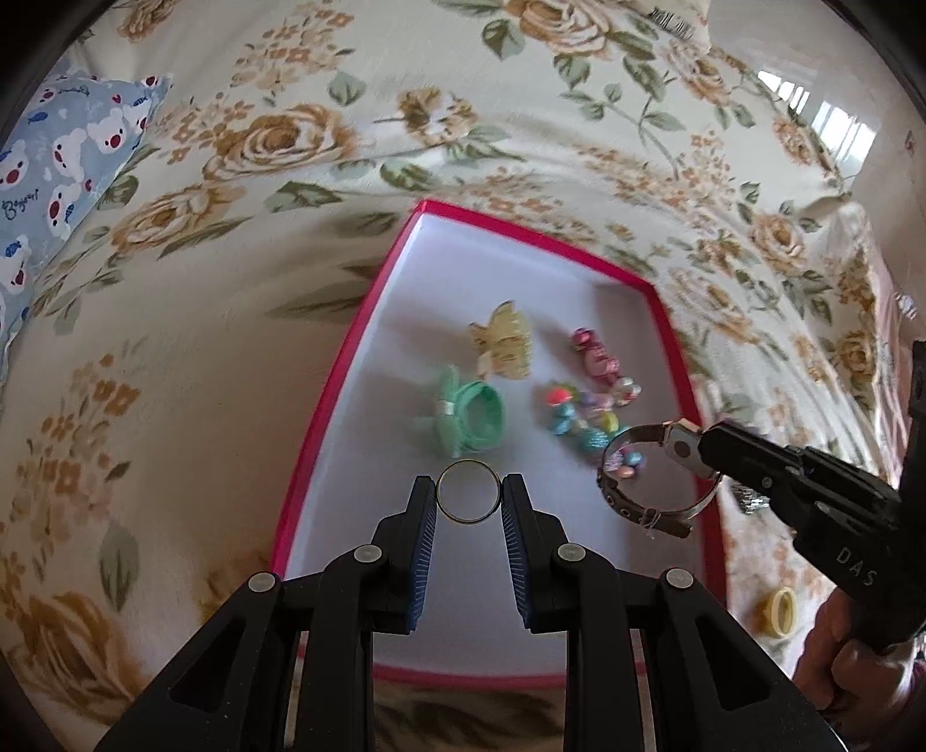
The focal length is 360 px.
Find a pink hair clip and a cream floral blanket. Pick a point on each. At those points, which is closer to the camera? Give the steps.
Pink hair clip: pixel (599, 364), depth ≈ 21.5 cm
Cream floral blanket: pixel (175, 351), depth ≈ 16.8 cm
Comparison: 16.8 < 21.5
Closer to the camera: cream floral blanket
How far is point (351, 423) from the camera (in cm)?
16.2
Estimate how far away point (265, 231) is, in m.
0.238
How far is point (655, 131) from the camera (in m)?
0.368
